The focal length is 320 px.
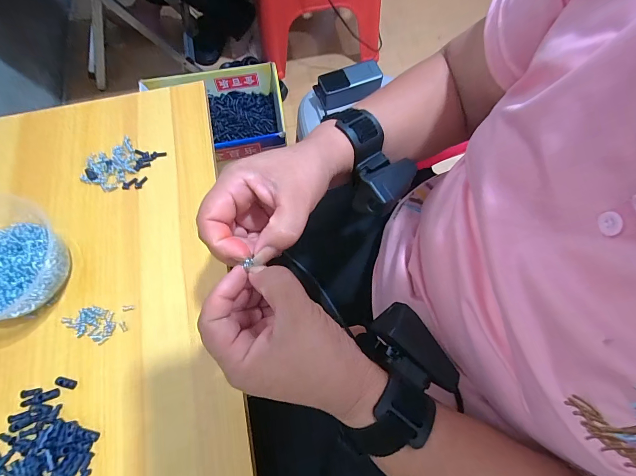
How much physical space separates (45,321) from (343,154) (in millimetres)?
353

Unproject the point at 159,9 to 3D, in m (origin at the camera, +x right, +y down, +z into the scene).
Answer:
(-0.570, -0.821, 1.151)

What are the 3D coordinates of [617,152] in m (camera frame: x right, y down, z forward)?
(0.149, -0.042, 0.160)

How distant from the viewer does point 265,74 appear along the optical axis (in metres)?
0.928

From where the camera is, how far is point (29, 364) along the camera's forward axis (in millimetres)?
323

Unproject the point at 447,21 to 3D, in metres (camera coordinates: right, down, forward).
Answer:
(0.506, -0.850, 1.254)

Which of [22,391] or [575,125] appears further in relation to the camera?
[22,391]

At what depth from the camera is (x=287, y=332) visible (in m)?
0.191

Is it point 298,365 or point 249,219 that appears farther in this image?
point 249,219

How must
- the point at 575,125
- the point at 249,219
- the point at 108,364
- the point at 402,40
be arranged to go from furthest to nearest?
the point at 402,40
the point at 108,364
the point at 249,219
the point at 575,125

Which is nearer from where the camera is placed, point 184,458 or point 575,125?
point 575,125

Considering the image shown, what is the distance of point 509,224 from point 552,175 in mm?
37

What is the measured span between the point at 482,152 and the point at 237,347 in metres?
0.218

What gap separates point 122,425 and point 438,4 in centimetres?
158.4

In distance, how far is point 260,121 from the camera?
37.42 inches

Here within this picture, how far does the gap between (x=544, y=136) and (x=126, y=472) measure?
419 mm

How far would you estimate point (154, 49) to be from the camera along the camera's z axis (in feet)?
3.530

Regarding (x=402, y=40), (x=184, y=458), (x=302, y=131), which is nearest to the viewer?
(x=184, y=458)

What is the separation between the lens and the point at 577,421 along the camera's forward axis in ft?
0.545

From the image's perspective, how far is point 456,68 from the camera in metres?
0.293

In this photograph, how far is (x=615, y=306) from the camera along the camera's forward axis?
15.4 centimetres

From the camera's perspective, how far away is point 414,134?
0.984 feet

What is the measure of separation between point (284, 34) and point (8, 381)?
3.430 ft
